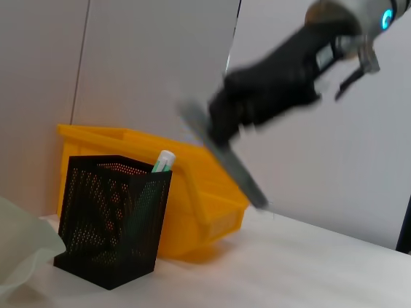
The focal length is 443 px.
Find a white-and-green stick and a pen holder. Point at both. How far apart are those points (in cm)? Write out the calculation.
White-and-green stick: pixel (163, 161), depth ≈ 44.1 cm
Pen holder: pixel (113, 211), depth ≈ 40.0 cm
Gap across the image ≈ 6.0 cm
Depth gap = 44.1 − 40.0 = 4.1 cm
Straight-line distance = √(gap across the image² + depth gap²) = √(6.0² + 4.1²) = 7.3 cm
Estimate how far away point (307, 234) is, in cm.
76.9
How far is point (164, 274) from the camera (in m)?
0.470
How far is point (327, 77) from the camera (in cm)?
86.1
